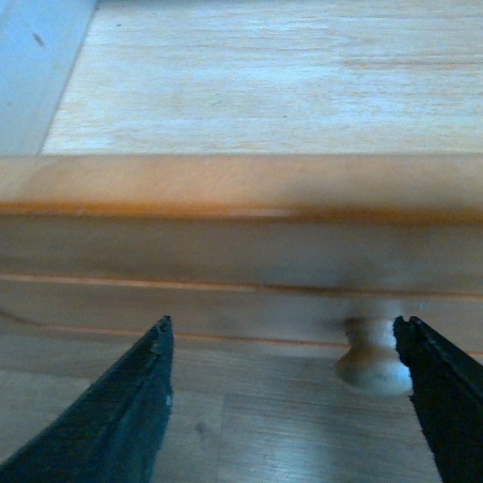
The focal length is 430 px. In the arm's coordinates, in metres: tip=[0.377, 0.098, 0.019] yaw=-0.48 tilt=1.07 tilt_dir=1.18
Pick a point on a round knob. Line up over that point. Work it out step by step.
Round knob: at (373, 359)
Spot straight below the gripper: (314, 445)
Gap right in the picture ≈ 0.022 m
Gap up in the picture ≈ -0.004 m
Picture right, in the arm's axes = (cos(yaw), sin(yaw)) = (cos(-0.48), sin(-0.48)) = (0.887, -0.462)
Picture up, in the arm's axes = (-sin(yaw), cos(yaw)) = (0.462, 0.887)
Move = gap right × picture right + gap up × picture up = 0.022 × (0.887, -0.462) + (-0.004) × (0.462, 0.887) = (0.018, -0.014) m
New position = tip + move = (0.377, 0.098) + (0.018, -0.014) = (0.395, 0.084) m
Length of the move = √(0.018² + (-0.014)²) = 0.023 m
Already lined up (within 0.02 m)? 0.023 ≥ 0.02, so no
